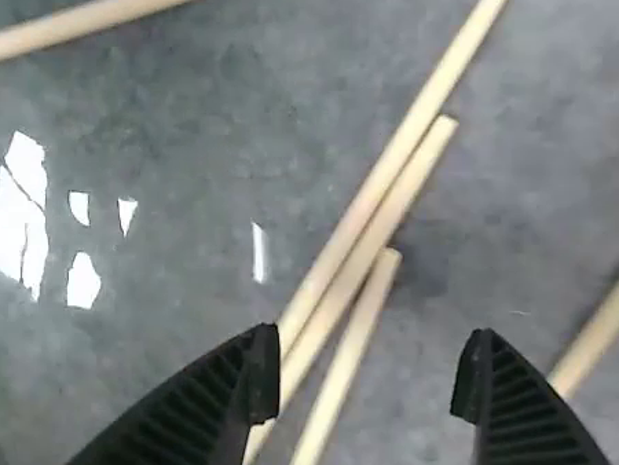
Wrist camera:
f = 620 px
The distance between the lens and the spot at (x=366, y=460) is 0.16 metres.
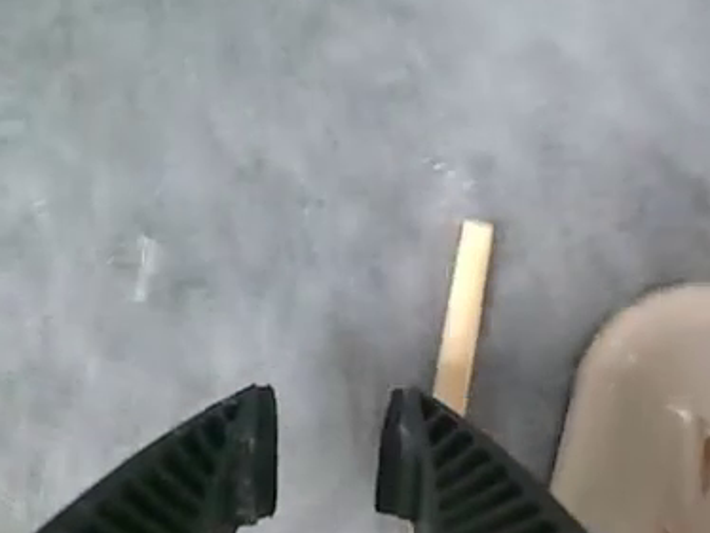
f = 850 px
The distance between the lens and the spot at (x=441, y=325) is 0.15 metres.
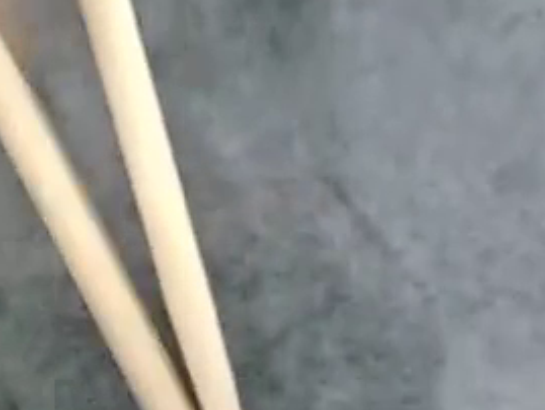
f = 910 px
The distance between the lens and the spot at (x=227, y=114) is 0.11 metres.
